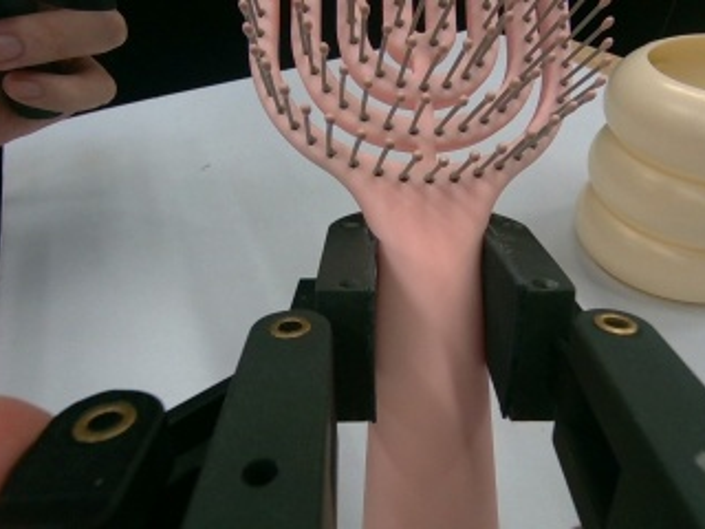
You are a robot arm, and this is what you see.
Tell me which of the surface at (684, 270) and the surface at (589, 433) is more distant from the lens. the surface at (684, 270)
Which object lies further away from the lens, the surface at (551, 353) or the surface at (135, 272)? the surface at (135, 272)
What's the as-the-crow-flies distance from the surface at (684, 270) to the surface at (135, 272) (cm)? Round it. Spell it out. twenty-eight centimetres
